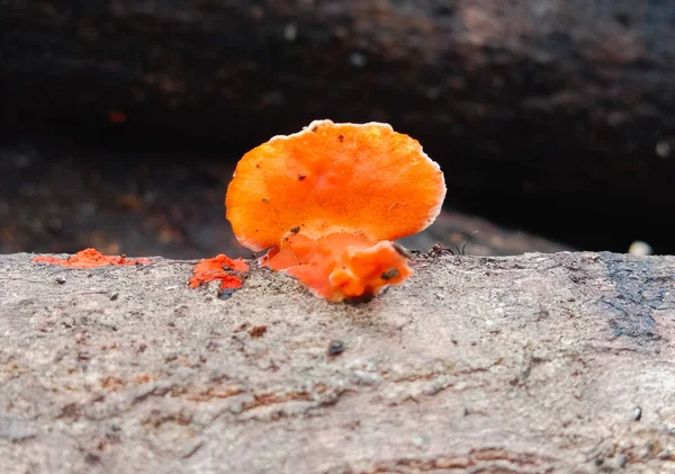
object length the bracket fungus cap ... 0.039 m
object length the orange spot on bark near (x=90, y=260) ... 0.023 m
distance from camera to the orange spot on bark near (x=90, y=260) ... 0.200 m
